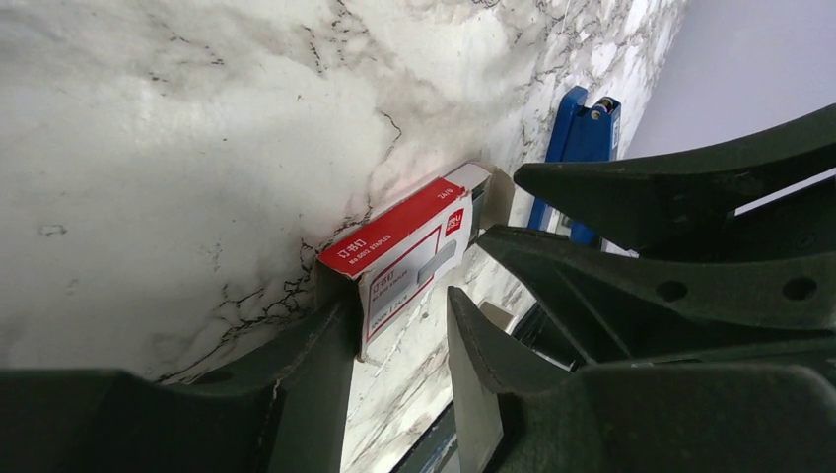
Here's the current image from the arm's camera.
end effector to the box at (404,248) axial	0.3 inches.
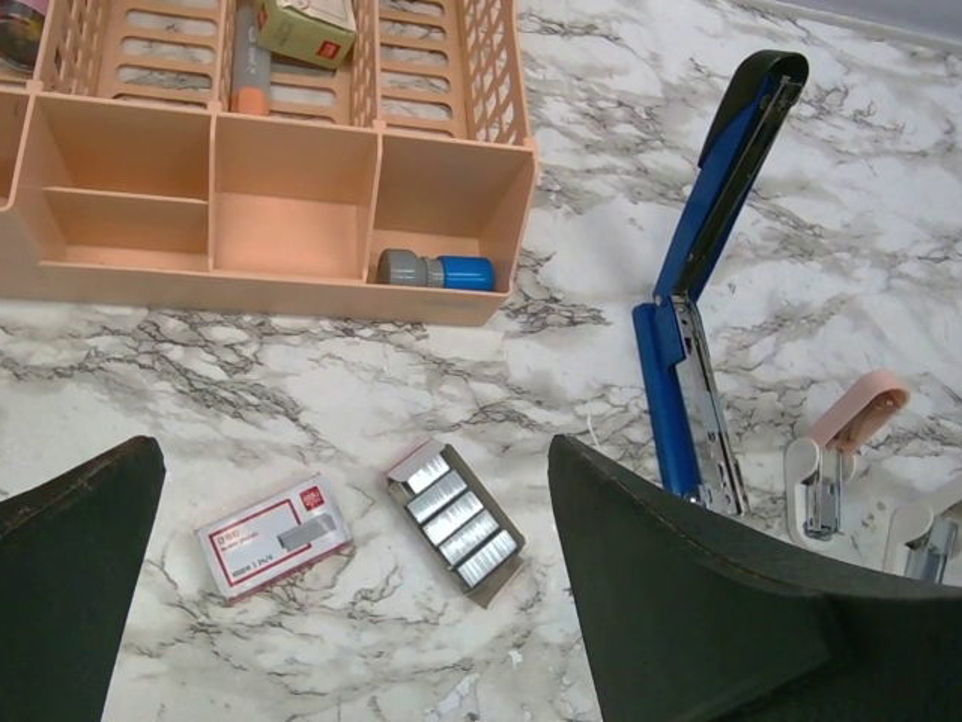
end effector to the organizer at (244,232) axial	8.2 inches.
